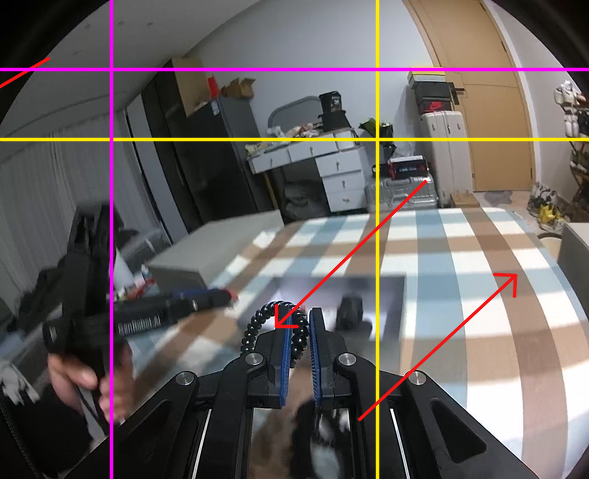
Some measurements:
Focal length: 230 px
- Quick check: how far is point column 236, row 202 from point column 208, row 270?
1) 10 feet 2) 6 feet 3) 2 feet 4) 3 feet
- 2
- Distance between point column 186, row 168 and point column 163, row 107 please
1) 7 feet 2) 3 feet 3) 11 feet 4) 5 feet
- 2
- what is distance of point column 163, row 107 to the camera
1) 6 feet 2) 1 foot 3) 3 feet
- 1
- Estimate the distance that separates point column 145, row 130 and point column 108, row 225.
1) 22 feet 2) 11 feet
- 2
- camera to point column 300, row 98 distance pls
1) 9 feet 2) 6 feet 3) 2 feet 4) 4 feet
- 2
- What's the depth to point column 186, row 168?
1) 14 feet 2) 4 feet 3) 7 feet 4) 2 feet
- 3
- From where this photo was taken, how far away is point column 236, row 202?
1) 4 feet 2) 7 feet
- 2
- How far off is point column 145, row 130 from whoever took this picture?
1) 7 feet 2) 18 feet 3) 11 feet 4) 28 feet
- 1
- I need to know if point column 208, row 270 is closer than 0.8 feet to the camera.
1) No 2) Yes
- 1
